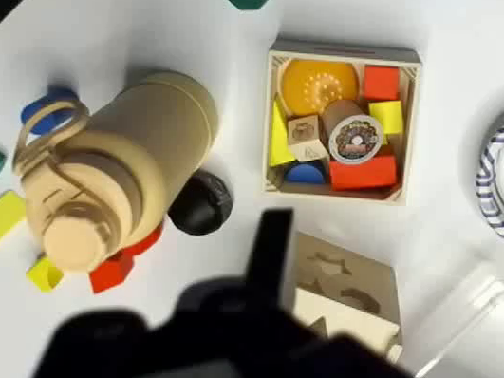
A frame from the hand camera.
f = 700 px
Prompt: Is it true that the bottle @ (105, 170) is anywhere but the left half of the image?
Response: no

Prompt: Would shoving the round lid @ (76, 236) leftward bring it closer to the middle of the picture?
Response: no

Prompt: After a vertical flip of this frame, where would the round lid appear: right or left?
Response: left

